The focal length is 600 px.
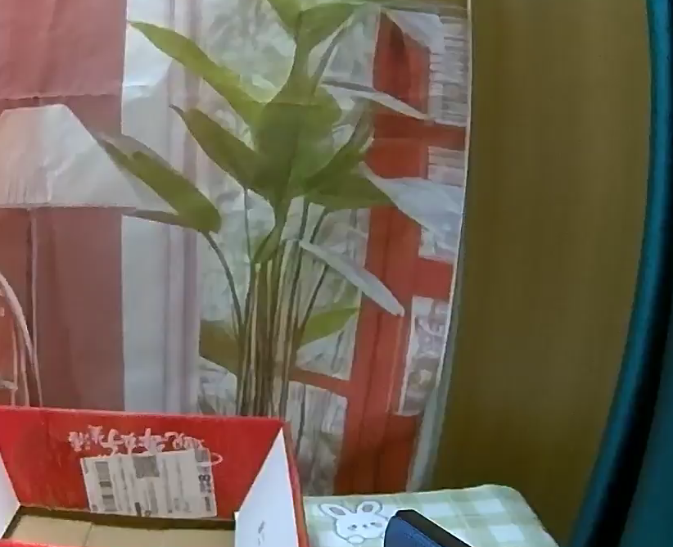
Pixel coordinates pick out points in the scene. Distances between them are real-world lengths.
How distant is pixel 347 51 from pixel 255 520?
1.661 feet

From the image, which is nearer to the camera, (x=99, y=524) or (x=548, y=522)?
(x=99, y=524)

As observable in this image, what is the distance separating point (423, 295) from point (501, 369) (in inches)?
5.95

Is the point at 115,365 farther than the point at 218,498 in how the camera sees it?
Yes

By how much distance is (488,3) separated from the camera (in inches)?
26.89

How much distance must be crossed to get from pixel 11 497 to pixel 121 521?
0.120m

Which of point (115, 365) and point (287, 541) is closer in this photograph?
point (287, 541)

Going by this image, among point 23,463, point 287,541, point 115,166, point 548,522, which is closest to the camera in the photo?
point 287,541

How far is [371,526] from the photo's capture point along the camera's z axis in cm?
63.1

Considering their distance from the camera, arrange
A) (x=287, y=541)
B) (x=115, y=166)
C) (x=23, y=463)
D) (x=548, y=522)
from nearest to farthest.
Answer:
(x=287, y=541)
(x=23, y=463)
(x=115, y=166)
(x=548, y=522)

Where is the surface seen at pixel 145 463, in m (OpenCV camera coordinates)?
(-0.185, 0.187, 0.558)

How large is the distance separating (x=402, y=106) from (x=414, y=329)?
25.8 centimetres

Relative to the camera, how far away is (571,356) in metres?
0.768

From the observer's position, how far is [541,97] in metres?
0.705

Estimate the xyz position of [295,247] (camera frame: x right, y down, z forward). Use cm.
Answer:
(-4.7, -3.0, 71.7)

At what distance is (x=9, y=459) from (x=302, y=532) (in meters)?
0.342

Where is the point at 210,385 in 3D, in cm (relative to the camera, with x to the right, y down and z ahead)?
(-15.8, 14.1, 75.1)

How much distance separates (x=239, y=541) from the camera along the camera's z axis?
537mm

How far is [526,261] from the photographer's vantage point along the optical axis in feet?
2.422

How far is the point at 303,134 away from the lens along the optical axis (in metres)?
0.686

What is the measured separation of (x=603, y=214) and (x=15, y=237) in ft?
2.407

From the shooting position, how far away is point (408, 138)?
69.1 centimetres

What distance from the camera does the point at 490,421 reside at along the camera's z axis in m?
0.775
